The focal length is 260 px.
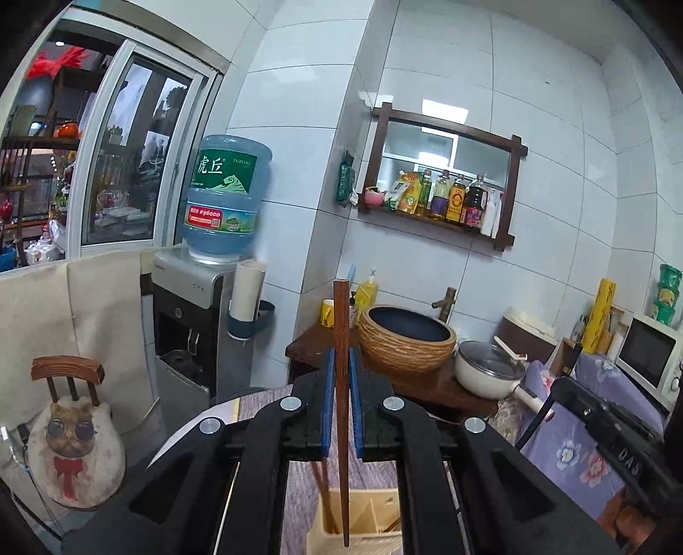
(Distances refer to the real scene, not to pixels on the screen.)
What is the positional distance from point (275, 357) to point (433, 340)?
64.2cm

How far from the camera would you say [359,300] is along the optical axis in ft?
3.809

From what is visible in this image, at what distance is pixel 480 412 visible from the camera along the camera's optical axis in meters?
0.726

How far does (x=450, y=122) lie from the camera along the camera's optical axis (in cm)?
95.7

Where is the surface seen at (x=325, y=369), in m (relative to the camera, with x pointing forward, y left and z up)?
(0.099, 0.006, -0.032)

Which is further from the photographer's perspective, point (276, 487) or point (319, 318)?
point (319, 318)

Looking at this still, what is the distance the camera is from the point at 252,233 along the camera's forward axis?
831 millimetres

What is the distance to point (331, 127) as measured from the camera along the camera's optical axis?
76.9cm

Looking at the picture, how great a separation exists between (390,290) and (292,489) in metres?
0.969

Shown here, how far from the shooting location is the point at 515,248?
3.342 feet

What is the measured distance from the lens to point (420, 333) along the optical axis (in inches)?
42.33

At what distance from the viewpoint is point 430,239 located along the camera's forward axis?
112.5cm

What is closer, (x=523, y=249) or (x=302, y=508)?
(x=302, y=508)

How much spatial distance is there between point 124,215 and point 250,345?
2.246ft

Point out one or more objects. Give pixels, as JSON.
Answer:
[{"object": "small chair", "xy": [69, 384]}, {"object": "cream utensil holder", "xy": [375, 518]}, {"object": "brown wooden chopstick", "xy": [342, 324]}, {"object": "water dispenser", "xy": [191, 324]}]

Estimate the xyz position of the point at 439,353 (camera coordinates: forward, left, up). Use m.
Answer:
(0.815, -0.325, -0.224)

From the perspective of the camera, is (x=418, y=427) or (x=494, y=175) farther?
(x=494, y=175)

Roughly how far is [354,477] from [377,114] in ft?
4.448
